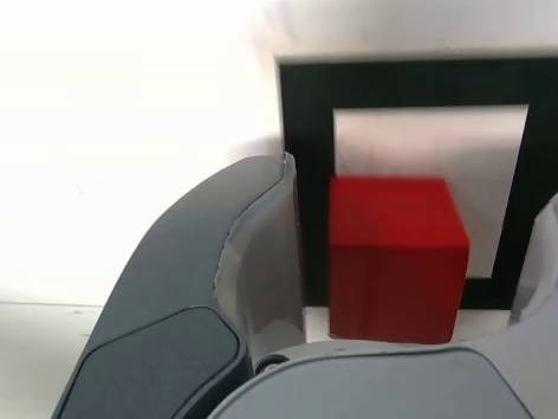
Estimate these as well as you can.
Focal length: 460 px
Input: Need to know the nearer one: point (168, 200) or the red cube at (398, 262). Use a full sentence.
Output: Comparing point (168, 200) with the red cube at (398, 262), the nearer to the camera is the red cube at (398, 262).
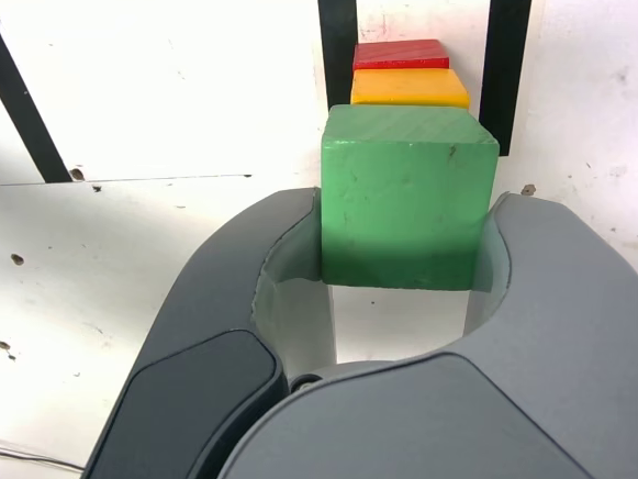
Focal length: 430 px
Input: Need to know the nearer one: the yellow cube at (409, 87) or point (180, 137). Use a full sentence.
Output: Comparing the yellow cube at (409, 87) with point (180, 137), the nearer to the camera is the yellow cube at (409, 87).
